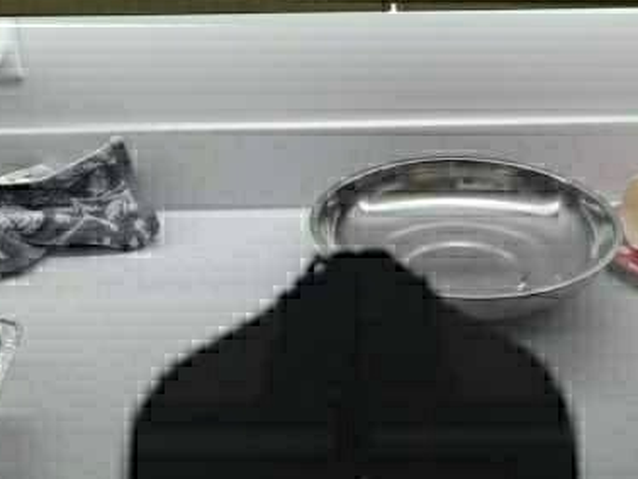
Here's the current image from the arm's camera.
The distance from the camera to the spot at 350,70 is 1055mm.
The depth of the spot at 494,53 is 1035mm.
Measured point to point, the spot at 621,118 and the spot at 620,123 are 5mm apart.
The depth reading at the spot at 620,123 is 1055mm.
